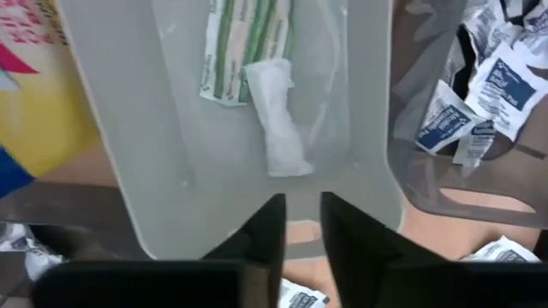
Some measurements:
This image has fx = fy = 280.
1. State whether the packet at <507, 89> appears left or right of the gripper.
The packet at <507, 89>? right.
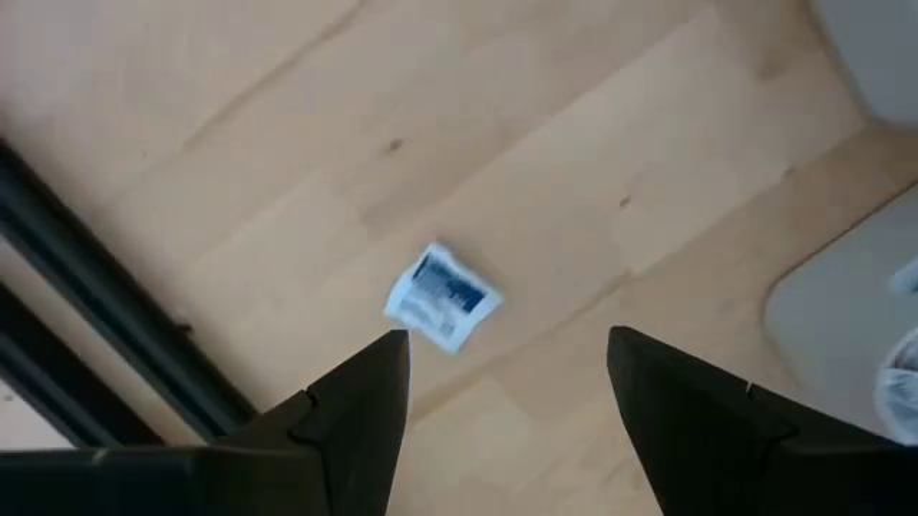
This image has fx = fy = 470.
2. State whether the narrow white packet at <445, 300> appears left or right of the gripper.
The narrow white packet at <445, 300>? left.
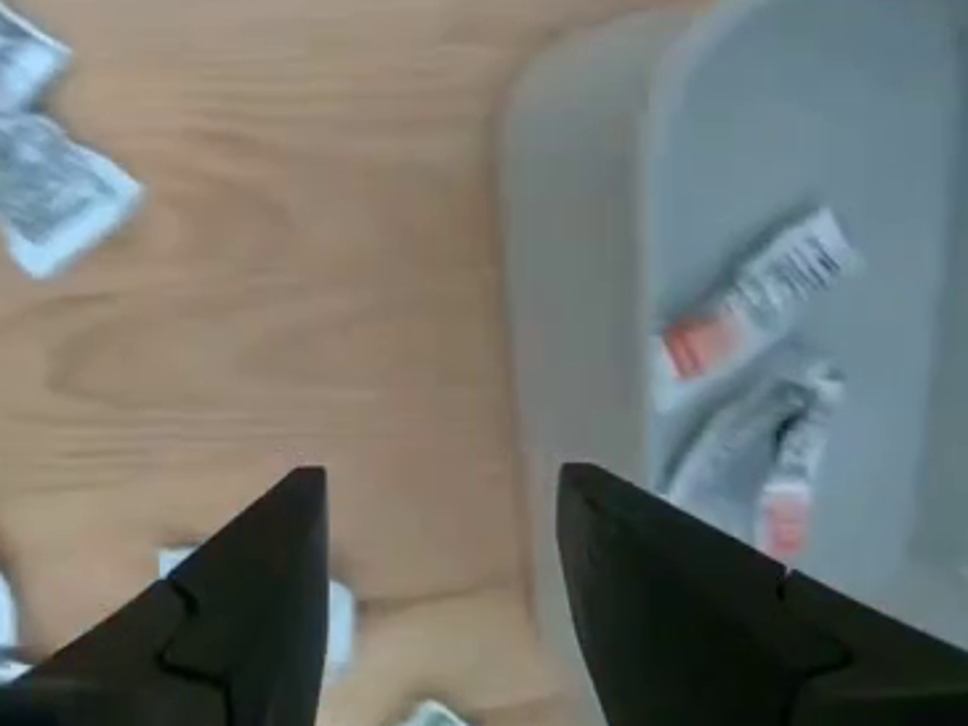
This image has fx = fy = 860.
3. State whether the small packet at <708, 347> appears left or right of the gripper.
The small packet at <708, 347>? right.
